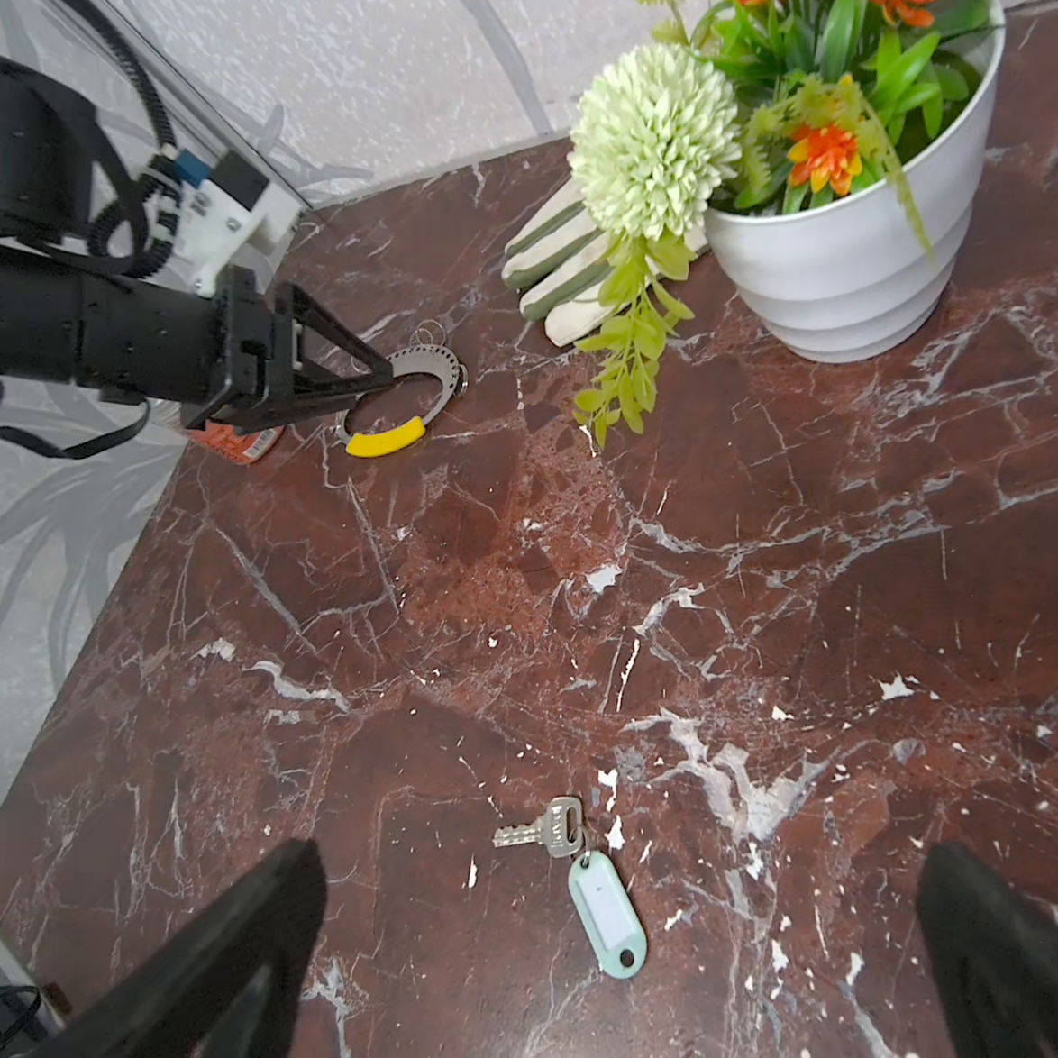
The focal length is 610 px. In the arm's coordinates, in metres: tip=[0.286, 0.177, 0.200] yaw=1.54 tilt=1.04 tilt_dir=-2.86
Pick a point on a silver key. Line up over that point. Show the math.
Silver key: pixel (559, 830)
Where the gripper would land: (826, 871)
Error right in the picture ~ -0.125 m
Error up in the picture ~ 0.017 m
Picture right, in the arm's axes = (cos(yaw), sin(yaw)) = (cos(1.54), sin(1.54)) = (0.031, 1.000)
Picture up, in the arm's axes = (-sin(yaw), cos(yaw)) = (-1.000, 0.031)
Move = error right * picture right + error up * picture up = -0.125 * (0.031, 1.000) + 0.017 * (-1.000, 0.031) = (-0.021, -0.124) m
Goal = tip + move = (0.286, 0.177) + (-0.021, -0.124) = (0.265, 0.053) m
Length of the move = sqrt((-0.021)**2 + (-0.124)**2) = 0.126 m
Lined up before the move (within 0.02 m)? 0.126 >= 0.02, so no
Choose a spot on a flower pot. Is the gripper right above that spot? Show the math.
Flower pot: pixel (835, 275)
Where the gripper would land: (826, 871)
Error right in the picture ~ 0.053 m
Error up in the picture ~ 0.204 m
Picture right, in the arm's axes = (cos(yaw), sin(yaw)) = (cos(1.54), sin(1.54)) = (0.031, 1.000)
Picture up, in the arm's axes = (-sin(yaw), cos(yaw)) = (-1.000, 0.031)
Move = error right * picture right + error up * picture up = 0.053 * (0.031, 1.000) + 0.204 * (-1.000, 0.031) = (-0.202, 0.059) m
Goal = tip + move = (0.286, 0.177) + (-0.202, 0.059) = (0.084, 0.236) m
Length of the move = sqrt((-0.202)**2 + 0.059**2) = 0.210 m
Lined up (within 0.02 m)? 0.210 >= 0.02, so no
